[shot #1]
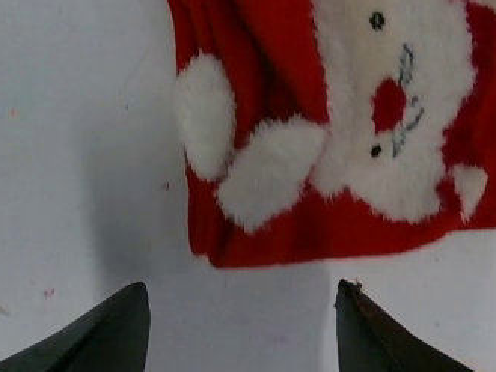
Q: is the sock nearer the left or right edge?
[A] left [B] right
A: [B] right
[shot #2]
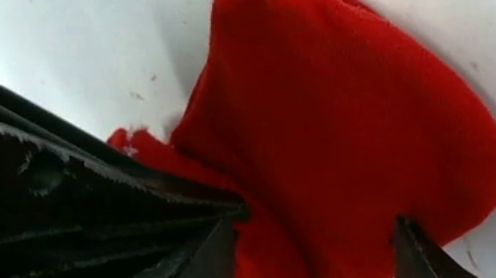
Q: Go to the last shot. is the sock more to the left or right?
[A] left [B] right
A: [B] right
